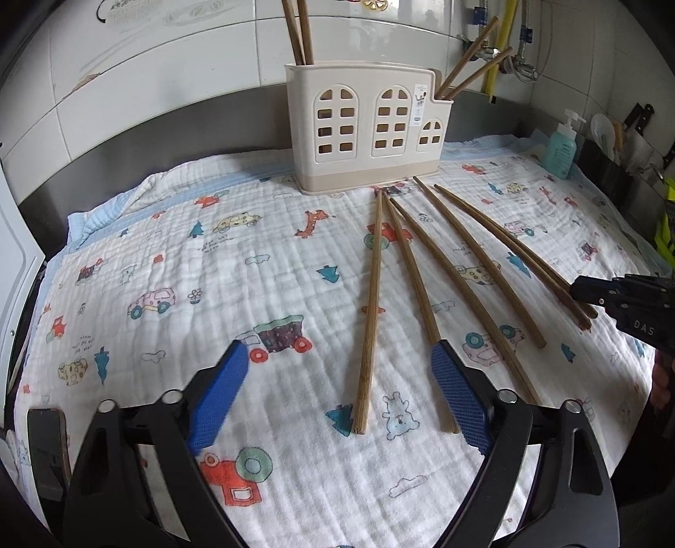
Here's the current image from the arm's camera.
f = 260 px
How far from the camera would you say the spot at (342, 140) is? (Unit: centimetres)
It's roughly 23.9 cm from the lens.
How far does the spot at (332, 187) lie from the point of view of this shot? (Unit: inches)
Roughly 10.9 in from the viewpoint.
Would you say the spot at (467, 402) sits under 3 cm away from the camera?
No
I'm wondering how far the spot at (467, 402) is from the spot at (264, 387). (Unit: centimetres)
I'd say 11.2 cm.
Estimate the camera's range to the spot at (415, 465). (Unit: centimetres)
About 10.7 cm from the camera.
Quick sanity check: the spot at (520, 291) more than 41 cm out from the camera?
No
